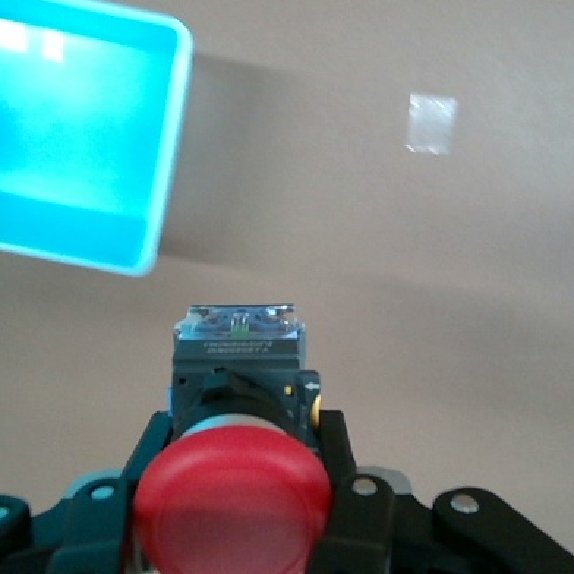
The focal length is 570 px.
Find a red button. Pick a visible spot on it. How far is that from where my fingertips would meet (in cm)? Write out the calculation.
Where the fingertips would meet: pixel (248, 443), depth ~ 16.4 cm
Red button: pixel (232, 500), depth ~ 11.1 cm
Ahead = object depth - fingertip depth = 11.1 - 16.4 = -5.3 cm
Right of the fingertips ~ 0.0 cm
Down from the fingertips ~ -0.9 cm
Straight-line distance = sqrt(ahead**2 + right**2 + down**2) = sqrt((-5.3)**2 + 0.0**2 + (-0.9)**2) = 5.4 cm
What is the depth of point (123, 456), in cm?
33.9
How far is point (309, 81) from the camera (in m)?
0.301
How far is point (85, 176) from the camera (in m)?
0.304
